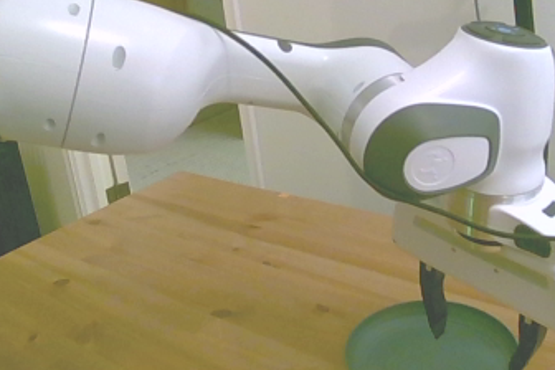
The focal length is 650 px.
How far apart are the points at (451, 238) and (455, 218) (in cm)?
5.6
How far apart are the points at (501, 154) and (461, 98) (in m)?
0.058
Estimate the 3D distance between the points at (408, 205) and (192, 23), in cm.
31.2
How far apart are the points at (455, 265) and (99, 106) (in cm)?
38.9
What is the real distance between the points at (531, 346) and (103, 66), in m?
0.460
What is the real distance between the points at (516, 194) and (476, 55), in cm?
12.6
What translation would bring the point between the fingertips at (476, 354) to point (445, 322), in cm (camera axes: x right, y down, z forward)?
-2.6, -2.4, 2.4
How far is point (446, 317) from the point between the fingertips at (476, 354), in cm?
4.4
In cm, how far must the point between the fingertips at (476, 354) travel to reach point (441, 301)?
6.3
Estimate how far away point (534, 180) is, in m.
0.528
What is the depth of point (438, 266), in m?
0.640
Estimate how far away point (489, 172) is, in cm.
49.5
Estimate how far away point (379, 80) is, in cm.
51.2
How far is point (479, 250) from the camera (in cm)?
58.7
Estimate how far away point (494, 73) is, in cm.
48.4
